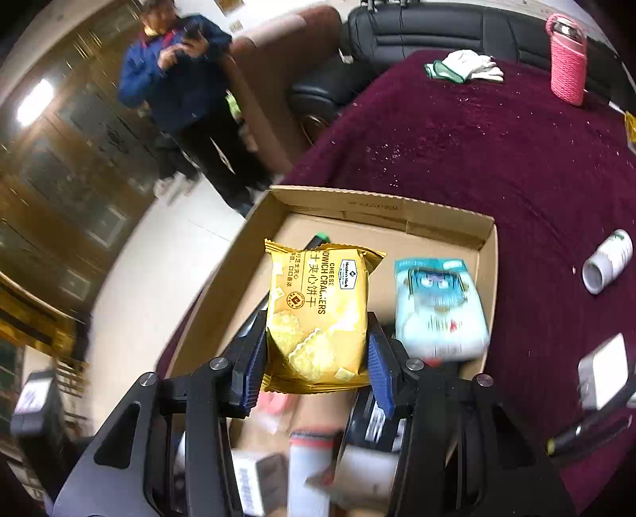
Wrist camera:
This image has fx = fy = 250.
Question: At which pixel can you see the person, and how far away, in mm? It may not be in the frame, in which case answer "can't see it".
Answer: 179,79, 730 millimeters

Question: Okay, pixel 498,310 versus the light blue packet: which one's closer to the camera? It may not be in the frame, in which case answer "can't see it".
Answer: Pretty sure it's the light blue packet.

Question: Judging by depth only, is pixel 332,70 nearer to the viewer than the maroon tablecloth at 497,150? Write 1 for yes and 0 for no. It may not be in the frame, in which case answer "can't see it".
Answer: 0

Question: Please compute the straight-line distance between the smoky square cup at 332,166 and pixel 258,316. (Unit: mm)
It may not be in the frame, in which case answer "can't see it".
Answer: can't see it

